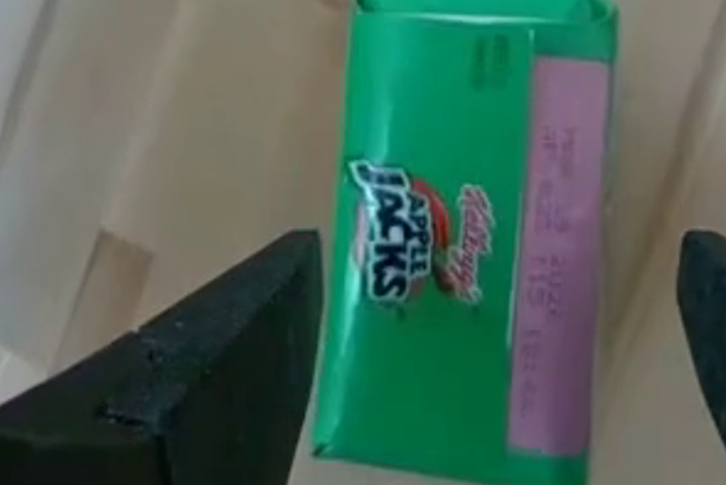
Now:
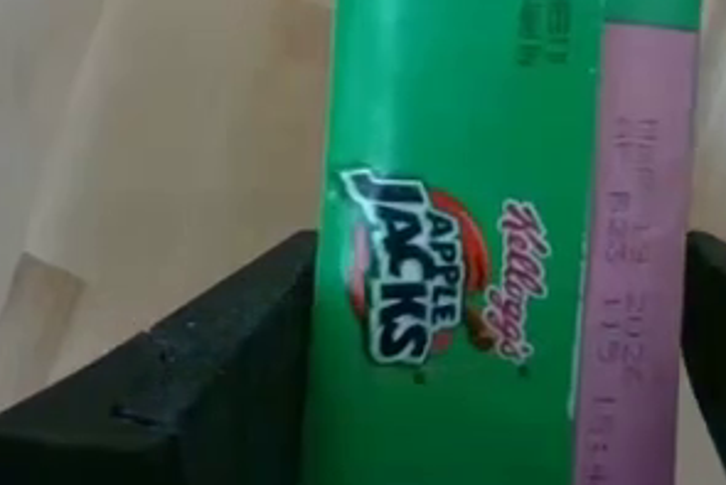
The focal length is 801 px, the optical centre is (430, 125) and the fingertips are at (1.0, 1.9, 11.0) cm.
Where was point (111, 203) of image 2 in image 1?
[179, 184]
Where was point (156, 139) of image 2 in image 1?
[218, 128]
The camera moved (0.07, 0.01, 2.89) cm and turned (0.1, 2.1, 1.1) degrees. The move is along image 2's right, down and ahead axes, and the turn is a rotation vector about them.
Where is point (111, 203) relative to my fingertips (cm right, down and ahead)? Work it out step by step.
In image 1: (179, 184)
Lens distortion: small
Without the rotation = (179, 184) rotated by (-0.1, -2.1, -1.1) degrees = (148, 191)
Parallax in x = 148 - 111 = 37 px
Pixels from centre = 148 - 430 = -282 px
Depth = (focal length · move right - pixels from centre · move ahead) / parallax = (801 · 0.07 - (-282) · 2.89) / 37 = (56.07 - (-814.98)) / 37 = 871.05 / 37 = 23.5 cm
Right of the camera = (x - centre x) · depth / focal length = (111 - 430) · 23.5 / 801 = -9.4 cm
Down from the camera = (y - centre y) · depth / focal length = (203 - 125) · 23.5 / 801 = 2.3 cm
From the fingertips = (right, down, depth) - fingertips = (-9.4, 2.3, 23.5) - (1.0, 1.9, 11.0) = (-10.4, 0.4, 12.5) cm
Would the fingertips close on that exact spot? no
